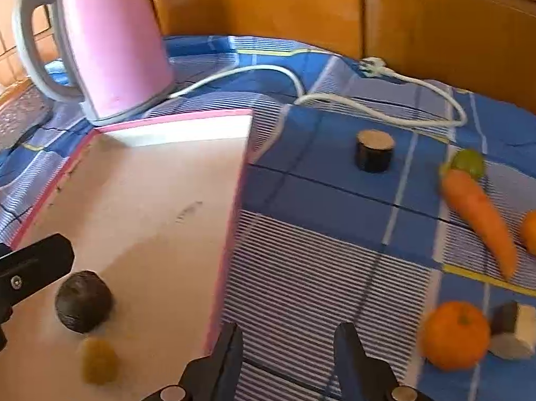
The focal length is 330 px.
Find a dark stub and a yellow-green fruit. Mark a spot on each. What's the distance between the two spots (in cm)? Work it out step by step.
Dark stub: pixel (374, 151), depth ≈ 26.0 cm
Yellow-green fruit: pixel (99, 360), depth ≈ 15.4 cm
Gap across the image ≈ 22.5 cm
Depth gap = 26.0 - 15.4 = 10.6 cm
Distance = sqrt(gap across the image^2 + depth gap^2) = sqrt(22.5^2 + 10.6^2) = 24.9 cm
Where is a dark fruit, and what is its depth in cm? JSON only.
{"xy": [84, 302], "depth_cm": 17.1}
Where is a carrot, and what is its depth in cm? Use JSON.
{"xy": [480, 212], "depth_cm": 21.4}
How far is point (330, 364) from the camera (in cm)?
16.9
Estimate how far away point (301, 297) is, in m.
0.20
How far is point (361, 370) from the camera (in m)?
0.09
